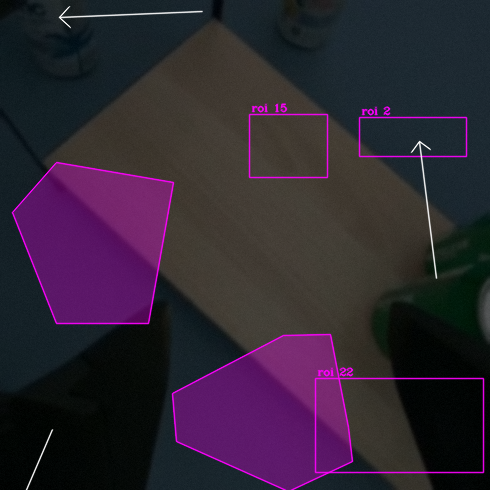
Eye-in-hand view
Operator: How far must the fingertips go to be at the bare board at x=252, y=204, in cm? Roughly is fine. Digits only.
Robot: 24
